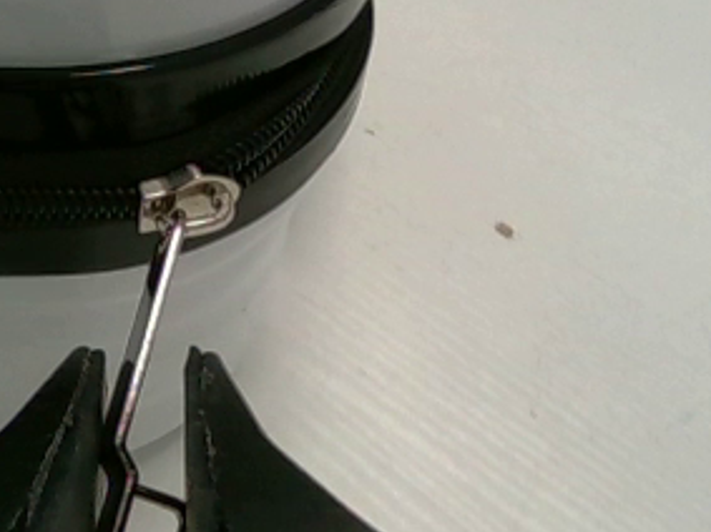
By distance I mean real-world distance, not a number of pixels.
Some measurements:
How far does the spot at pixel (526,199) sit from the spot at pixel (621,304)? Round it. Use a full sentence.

From the spot at pixel (621,304) to the spot at pixel (526,199) it is 4cm.

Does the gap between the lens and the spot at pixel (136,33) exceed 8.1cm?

yep

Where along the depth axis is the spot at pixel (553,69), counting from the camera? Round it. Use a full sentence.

The depth of the spot at pixel (553,69) is 37cm.

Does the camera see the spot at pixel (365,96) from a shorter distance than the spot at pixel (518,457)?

nope

